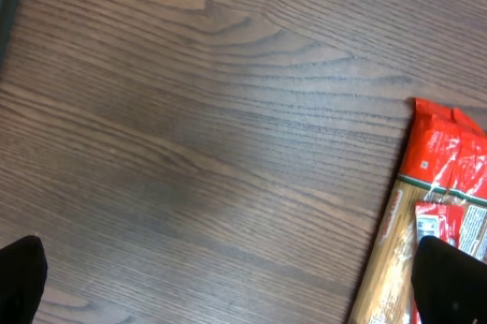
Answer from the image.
how far left or right do the fingers have to go to be in line with the barcode near column 427, row 221
=> Just about 15.8 centimetres right.
How far is it, along the gripper's heading, from the fingertips to the barcode near column 427, row 221?
=> That'd be 14.1 centimetres.
